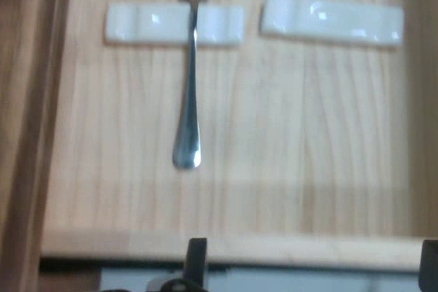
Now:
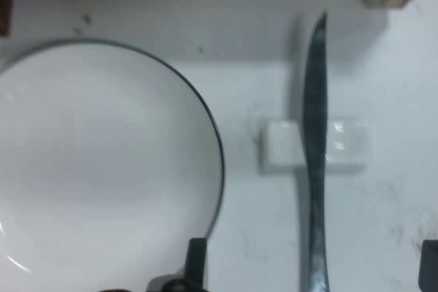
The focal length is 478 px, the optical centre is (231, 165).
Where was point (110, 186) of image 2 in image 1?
out of view
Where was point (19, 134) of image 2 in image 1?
out of view
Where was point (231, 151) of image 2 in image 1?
out of view
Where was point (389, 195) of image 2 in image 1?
out of view
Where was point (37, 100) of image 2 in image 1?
out of view
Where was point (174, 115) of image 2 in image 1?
out of view
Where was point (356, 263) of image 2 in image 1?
out of view
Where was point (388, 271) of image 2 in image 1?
out of view
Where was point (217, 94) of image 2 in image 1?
out of view
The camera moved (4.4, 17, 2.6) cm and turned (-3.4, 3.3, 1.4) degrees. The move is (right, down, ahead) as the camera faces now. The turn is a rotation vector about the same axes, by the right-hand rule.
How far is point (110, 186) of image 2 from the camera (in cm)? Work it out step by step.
In image 1: out of view, so can't triangulate
Depth ~ 32.4 cm
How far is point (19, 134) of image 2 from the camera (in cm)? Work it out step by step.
In image 1: out of view, so can't triangulate
Depth ~ 32.2 cm
